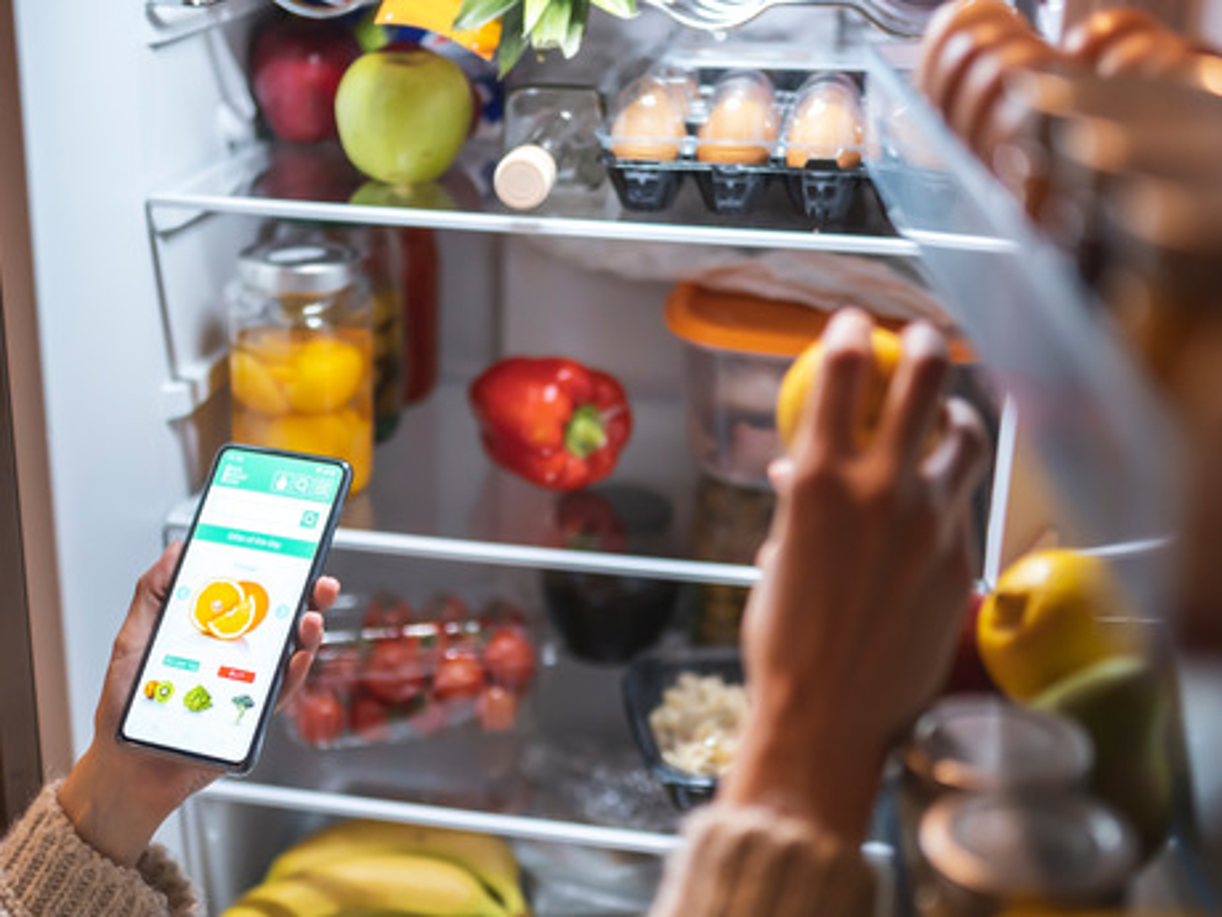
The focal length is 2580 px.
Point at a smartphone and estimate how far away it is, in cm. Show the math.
Position in the image: (235, 604)
Opposite edges: (179, 756), (296, 453)
Size in pixels = √((296 − 179)² + (756 − 453)²) = 325 px
Actual size ≈ 14.2 cm
Distance from the camera = focal length × actual size / size in pixels = 2580 × 14.2 / 325 = 112.7 cm
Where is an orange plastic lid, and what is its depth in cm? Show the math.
Position in the image: (758, 322)
Opposite edges: (665, 312), (970, 349)
Size in pixels = √((970 − 665)² + (349 − 312)²) = 307 px
Actual size ≈ 15.9 cm
Distance from the camera = focal length × actual size / size in pixels = 2580 × 15.9 / 307 = 133.6 cm
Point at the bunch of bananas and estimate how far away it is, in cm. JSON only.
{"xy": [370, 899], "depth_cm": 146.2}
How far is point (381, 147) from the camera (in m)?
1.337
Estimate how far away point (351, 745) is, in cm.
148.2
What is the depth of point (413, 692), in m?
1.455
